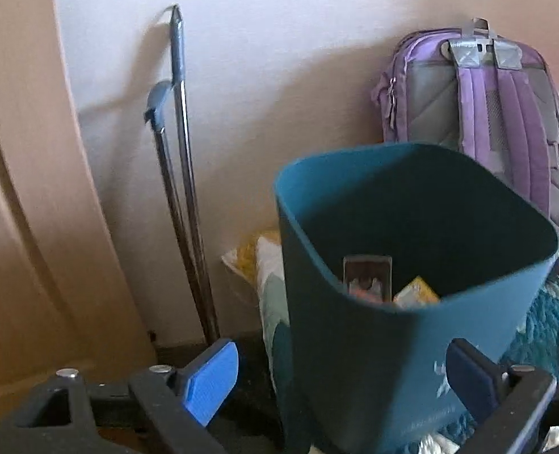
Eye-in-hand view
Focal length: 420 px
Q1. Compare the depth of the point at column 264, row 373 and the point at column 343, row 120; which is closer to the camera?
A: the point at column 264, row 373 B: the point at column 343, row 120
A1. B: the point at column 343, row 120

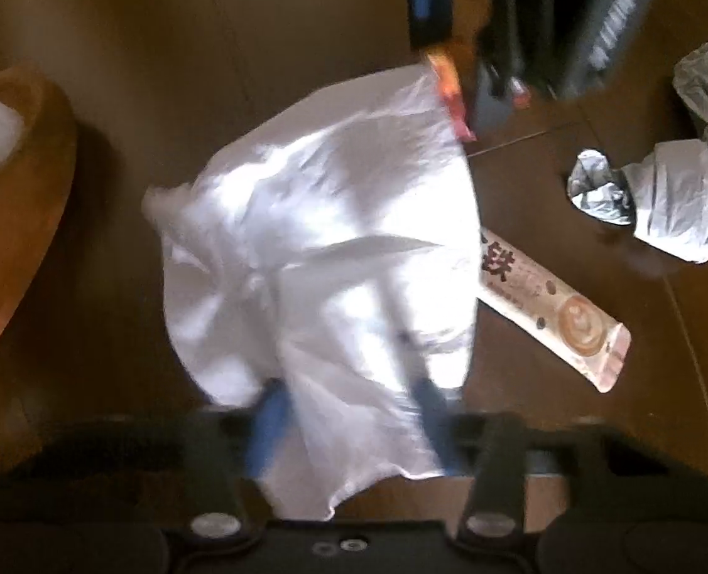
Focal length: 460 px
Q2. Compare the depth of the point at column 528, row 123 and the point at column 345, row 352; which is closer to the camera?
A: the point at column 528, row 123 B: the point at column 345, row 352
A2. B: the point at column 345, row 352

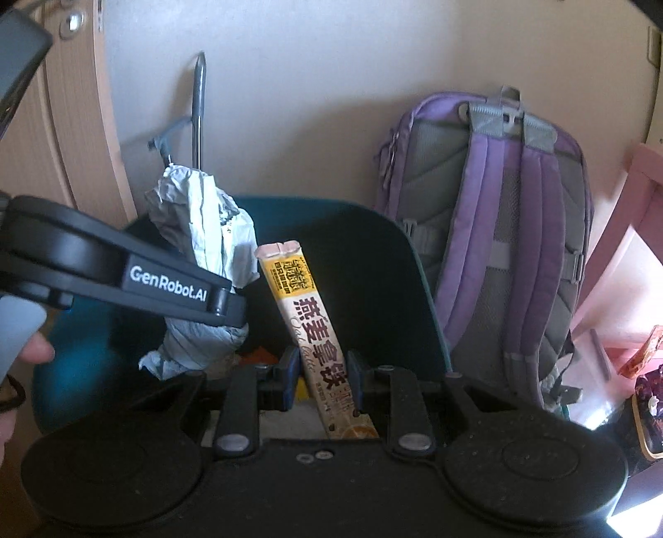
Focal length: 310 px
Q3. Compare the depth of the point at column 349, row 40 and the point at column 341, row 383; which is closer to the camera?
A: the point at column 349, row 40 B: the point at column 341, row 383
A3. B: the point at column 341, row 383

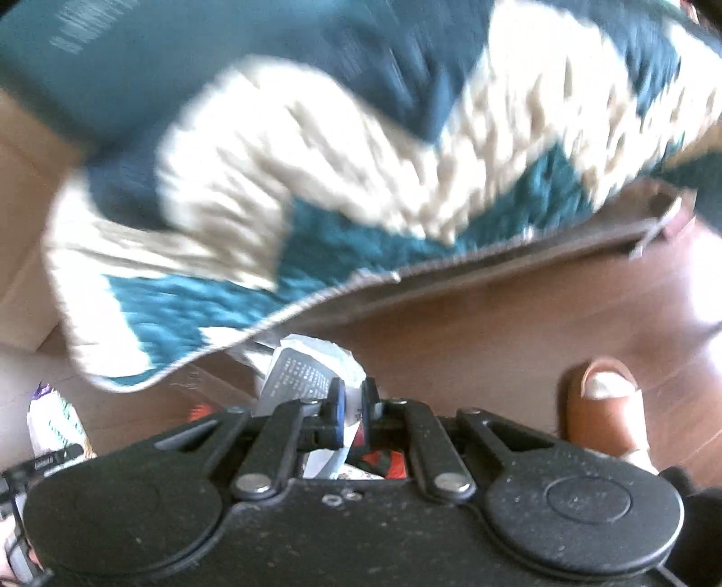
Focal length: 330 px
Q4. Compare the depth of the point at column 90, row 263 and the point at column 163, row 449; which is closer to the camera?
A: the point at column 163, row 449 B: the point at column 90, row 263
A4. A: the point at column 163, row 449

